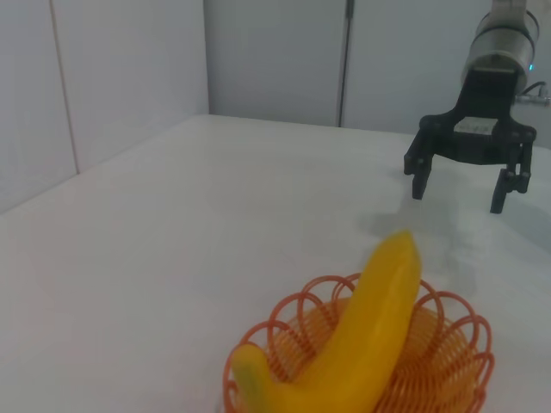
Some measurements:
range to the basket seen at (448, 345) ... 32.9 centimetres
the spot at pixel (308, 50) depth from viewpoint ... 89.5 centimetres
the spot at pixel (136, 134) camera distance ... 76.0 centimetres
estimated depth of the spot at pixel (325, 20) ... 86.8 centimetres
closer to camera (the spot at pixel (225, 255) vs the spot at pixel (238, 332)) ... the spot at pixel (238, 332)
the spot at pixel (171, 381) distance from lens ... 32.9 centimetres
the spot at pixel (484, 353) camera distance ... 34.1 centimetres
